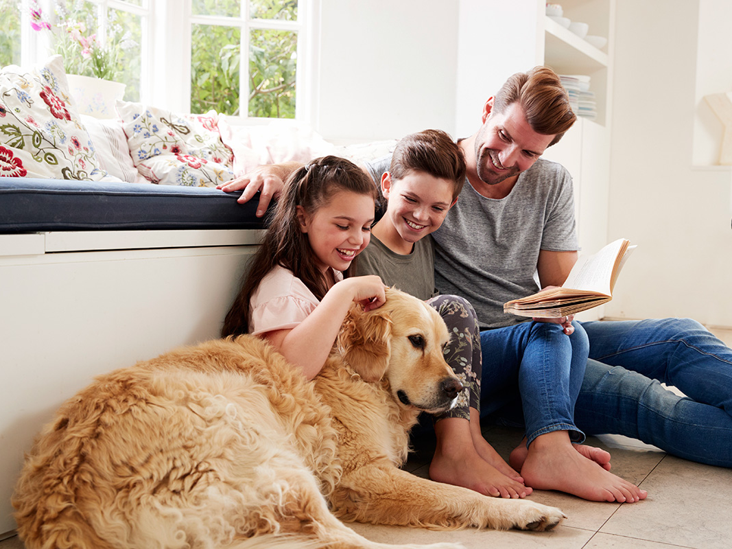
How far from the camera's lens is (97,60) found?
10.7ft

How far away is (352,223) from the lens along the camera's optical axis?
5.57 ft

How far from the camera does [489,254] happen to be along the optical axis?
221 centimetres

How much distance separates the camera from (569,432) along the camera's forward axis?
176 centimetres

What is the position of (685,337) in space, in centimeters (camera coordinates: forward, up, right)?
(200, -19, 97)

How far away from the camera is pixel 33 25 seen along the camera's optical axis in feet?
10.0

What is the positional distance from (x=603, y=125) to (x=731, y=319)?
1.58 m

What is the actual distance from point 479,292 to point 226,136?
1.62m

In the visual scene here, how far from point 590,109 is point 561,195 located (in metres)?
2.31

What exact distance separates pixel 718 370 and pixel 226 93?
3.02 m

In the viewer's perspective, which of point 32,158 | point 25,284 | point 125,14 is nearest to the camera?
point 25,284

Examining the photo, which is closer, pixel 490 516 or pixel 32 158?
pixel 490 516

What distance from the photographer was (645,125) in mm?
4599

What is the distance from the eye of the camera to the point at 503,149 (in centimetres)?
207

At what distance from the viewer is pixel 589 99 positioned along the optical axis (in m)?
4.28

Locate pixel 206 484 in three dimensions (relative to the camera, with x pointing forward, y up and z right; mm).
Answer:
(1122, -350, -265)

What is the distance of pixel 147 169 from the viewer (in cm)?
279

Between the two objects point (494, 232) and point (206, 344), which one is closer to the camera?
point (206, 344)

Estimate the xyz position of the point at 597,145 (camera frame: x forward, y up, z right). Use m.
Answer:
(4.34, 0.85, 1.52)

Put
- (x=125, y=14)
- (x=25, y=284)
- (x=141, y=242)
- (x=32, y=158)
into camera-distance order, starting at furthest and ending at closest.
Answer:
1. (x=125, y=14)
2. (x=32, y=158)
3. (x=141, y=242)
4. (x=25, y=284)

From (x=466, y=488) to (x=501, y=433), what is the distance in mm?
768

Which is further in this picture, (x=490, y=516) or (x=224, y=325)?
(x=224, y=325)

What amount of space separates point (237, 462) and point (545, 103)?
4.57 ft
